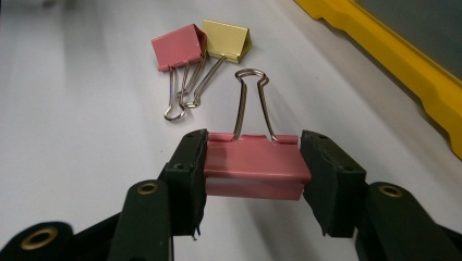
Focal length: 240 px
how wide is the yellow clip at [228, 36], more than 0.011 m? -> yes
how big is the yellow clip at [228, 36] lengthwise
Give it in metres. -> 0.04
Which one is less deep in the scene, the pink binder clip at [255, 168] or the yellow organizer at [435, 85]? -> pink binder clip
